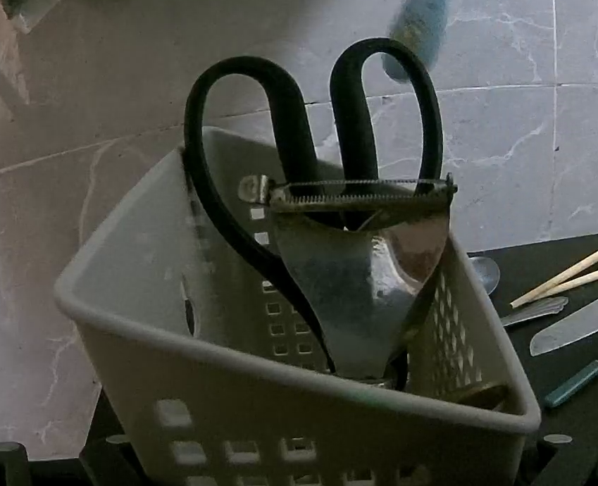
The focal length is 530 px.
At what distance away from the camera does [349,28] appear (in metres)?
0.352

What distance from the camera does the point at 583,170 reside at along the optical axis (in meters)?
0.409

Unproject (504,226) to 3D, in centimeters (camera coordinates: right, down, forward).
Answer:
(17.0, -1.6, 42.0)

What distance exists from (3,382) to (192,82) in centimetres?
32.3

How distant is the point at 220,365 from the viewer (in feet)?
0.265

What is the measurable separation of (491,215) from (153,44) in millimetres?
293

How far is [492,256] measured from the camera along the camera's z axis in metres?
0.415

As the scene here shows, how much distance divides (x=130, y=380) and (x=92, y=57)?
323 millimetres

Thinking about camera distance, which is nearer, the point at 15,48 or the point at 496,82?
the point at 15,48

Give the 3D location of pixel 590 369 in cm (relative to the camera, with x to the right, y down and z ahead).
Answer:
(16.9, 7.1, 27.0)

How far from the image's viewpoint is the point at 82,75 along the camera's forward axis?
345 millimetres

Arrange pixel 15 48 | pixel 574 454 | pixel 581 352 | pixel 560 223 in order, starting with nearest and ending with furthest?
pixel 574 454 < pixel 581 352 < pixel 15 48 < pixel 560 223

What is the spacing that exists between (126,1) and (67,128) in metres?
0.100

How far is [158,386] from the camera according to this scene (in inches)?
3.29

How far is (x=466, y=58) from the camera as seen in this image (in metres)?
0.366

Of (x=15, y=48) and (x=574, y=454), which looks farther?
(x=15, y=48)

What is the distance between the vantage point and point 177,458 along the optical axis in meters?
0.089

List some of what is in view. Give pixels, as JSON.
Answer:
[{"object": "blue-handled spoon", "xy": [429, 1]}, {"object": "basket", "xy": [291, 417]}]
